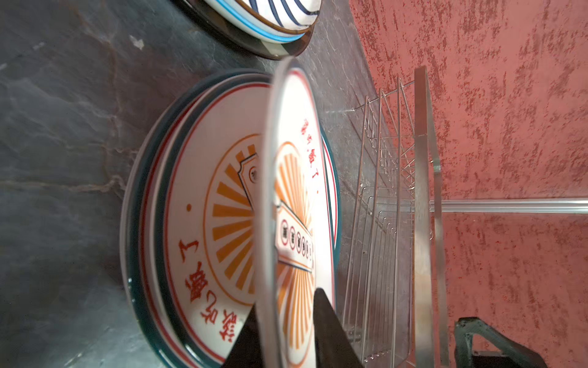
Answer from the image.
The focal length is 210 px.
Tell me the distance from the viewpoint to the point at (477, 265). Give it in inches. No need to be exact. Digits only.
27
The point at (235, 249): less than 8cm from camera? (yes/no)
No.
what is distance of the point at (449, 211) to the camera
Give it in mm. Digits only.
818
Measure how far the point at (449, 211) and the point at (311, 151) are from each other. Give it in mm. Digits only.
905
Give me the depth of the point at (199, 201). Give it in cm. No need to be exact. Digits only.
11
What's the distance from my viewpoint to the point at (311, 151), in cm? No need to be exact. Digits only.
16
